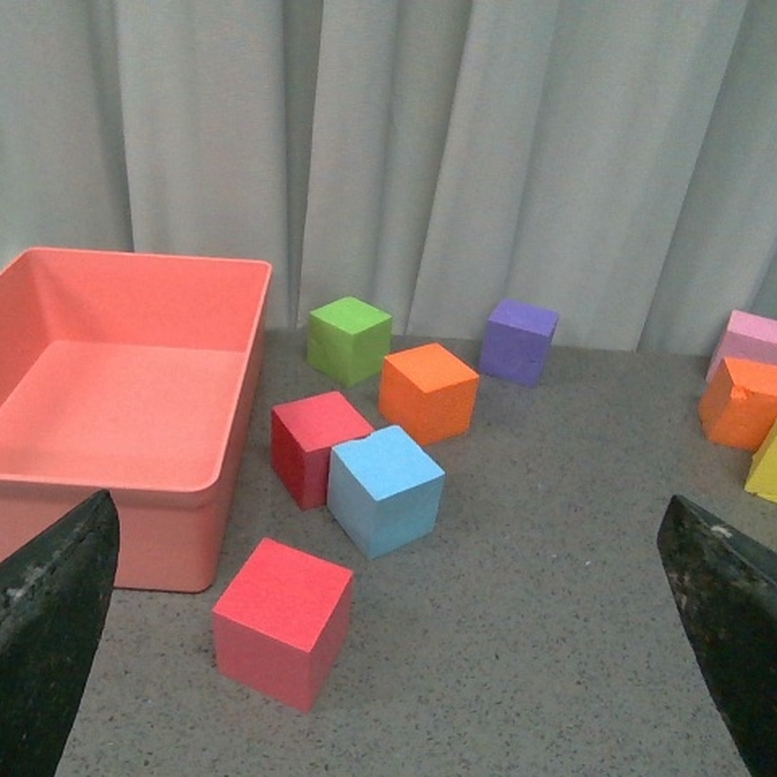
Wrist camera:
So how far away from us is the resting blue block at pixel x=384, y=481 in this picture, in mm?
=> 430 mm
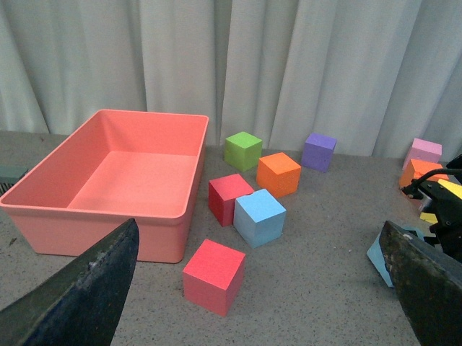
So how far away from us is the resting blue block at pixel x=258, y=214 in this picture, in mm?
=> 430 mm
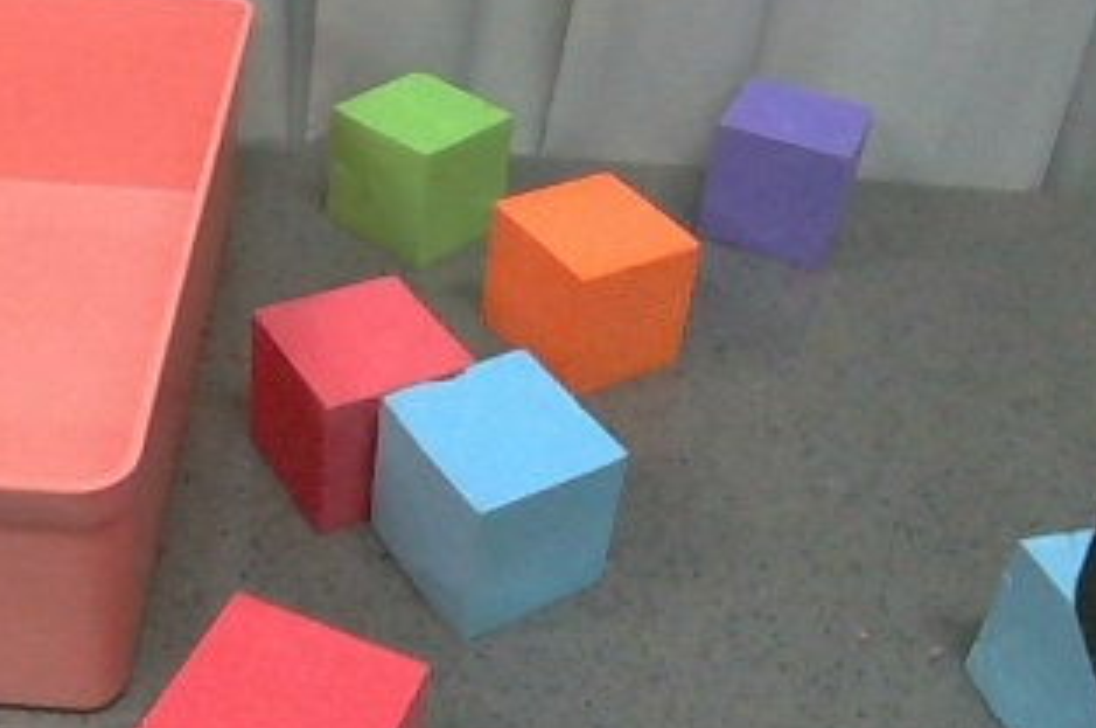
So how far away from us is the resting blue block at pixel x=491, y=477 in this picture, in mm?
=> 428 mm
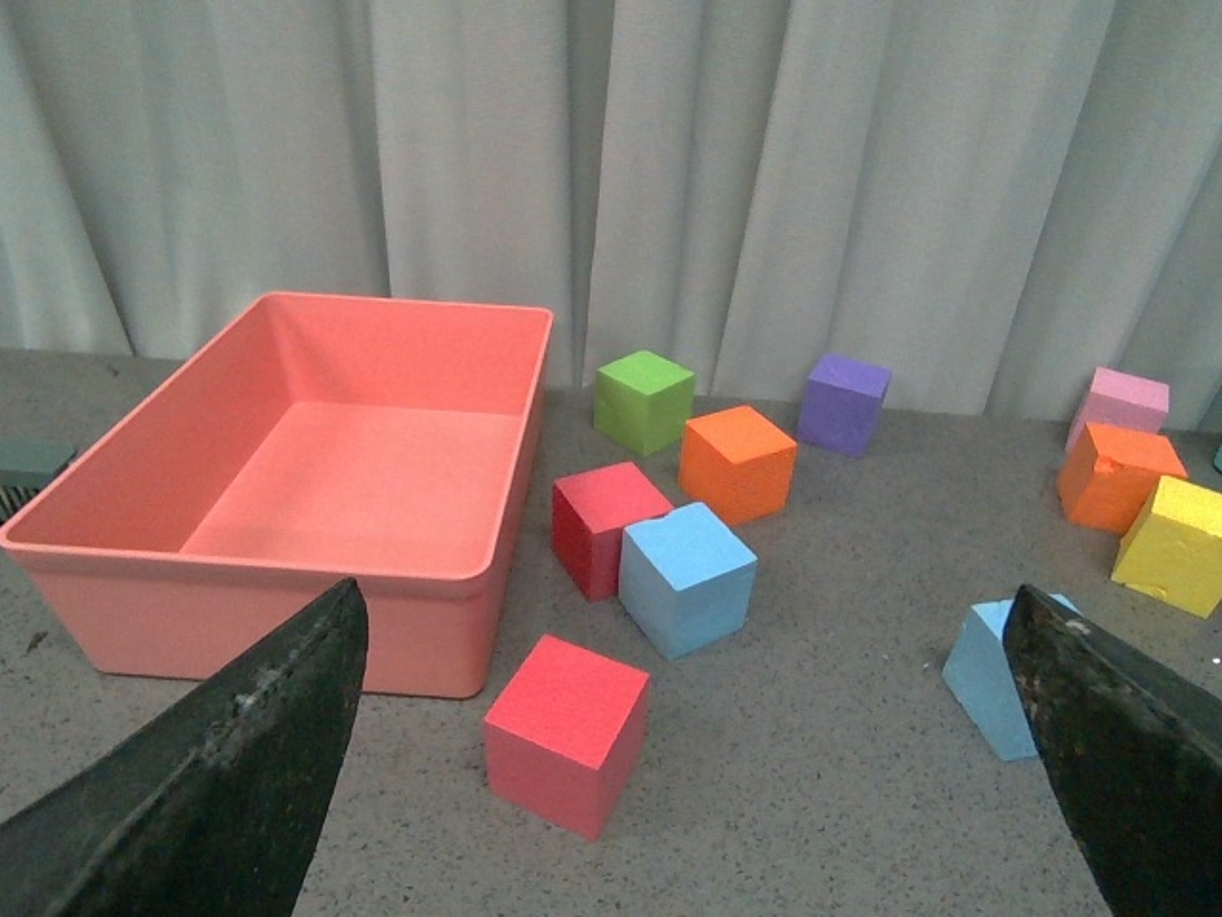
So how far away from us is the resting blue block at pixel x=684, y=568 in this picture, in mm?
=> 431 mm
